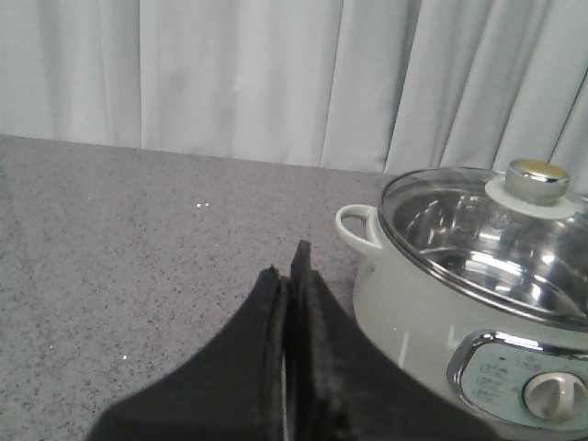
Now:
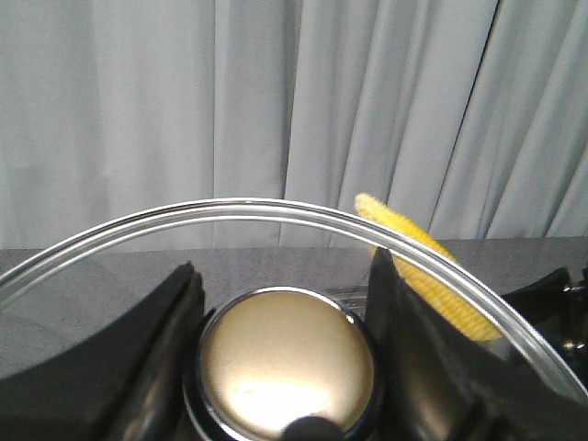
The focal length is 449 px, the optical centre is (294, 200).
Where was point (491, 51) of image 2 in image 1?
out of view
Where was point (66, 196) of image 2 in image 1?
[201, 104]
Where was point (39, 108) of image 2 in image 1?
[189, 18]
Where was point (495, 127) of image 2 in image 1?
out of view
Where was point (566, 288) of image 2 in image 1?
out of view
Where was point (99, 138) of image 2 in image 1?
[235, 51]
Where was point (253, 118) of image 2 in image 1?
[375, 38]
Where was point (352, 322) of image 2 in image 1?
moved
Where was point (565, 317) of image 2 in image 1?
out of view
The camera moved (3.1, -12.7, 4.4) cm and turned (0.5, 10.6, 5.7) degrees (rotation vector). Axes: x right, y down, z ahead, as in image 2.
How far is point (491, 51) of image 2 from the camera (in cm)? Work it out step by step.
Match in image 1: out of view, so can't triangulate
Depth by eye ≈ 69.8 cm
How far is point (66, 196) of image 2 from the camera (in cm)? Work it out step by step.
Match in image 1: (201, 104)
Lens distortion: small
Without the rotation = (201, 104) rotated by (-0.5, -10.6, -5.7) degrees = (101, 117)
Disparity in y = 117 - 196 = -79 px
Pixels from centre = 117 - 200 = -83 px
Depth = (focal length · move down - pixels from centre · move ahead) / disparity = (449 · (-12.7) - (-83) · 4.4) / (-79) = (-5702.3 - (-365.2)) / (-79) = -5337.1 / (-79) = 67.6 cm
